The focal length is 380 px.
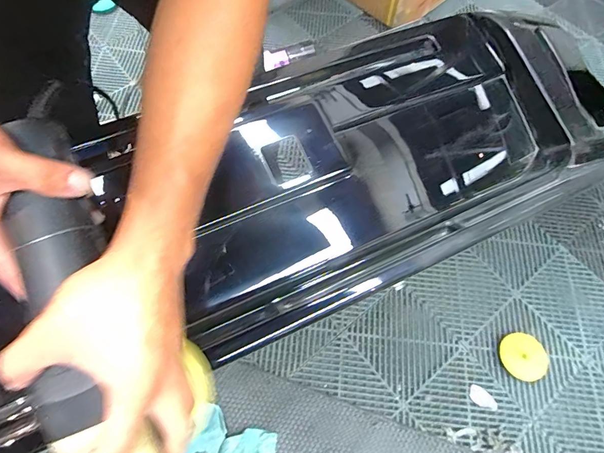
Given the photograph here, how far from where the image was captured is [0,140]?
0.805 feet

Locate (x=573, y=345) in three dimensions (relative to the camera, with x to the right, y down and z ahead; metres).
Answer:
(0.617, 0.271, 0.881)

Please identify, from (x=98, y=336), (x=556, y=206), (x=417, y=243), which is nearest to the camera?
(x=98, y=336)

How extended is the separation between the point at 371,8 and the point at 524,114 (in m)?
0.89

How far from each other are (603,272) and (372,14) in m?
1.04

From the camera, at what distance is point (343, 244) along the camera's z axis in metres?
0.72

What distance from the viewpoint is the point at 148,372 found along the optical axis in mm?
230

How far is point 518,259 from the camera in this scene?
960mm

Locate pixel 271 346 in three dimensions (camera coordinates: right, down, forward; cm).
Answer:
(-7.1, 27.4, 85.6)

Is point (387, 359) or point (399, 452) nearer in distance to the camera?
point (399, 452)

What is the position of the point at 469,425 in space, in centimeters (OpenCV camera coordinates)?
(34.9, 41.6, 80.0)

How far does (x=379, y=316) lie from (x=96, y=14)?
783mm

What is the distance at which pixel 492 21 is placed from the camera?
610 millimetres

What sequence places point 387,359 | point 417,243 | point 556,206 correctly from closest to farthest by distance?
point 417,243
point 387,359
point 556,206

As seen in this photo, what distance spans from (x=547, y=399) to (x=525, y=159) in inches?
22.02

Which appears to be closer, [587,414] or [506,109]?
[506,109]

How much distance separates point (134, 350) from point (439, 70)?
61.6 cm

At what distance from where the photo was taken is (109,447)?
8.48 inches

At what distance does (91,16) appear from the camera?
0.49 metres

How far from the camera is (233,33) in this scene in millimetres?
261

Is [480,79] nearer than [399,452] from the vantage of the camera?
Yes

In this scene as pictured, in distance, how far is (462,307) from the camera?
90.7 centimetres

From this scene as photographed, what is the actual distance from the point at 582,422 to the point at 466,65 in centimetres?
77.5
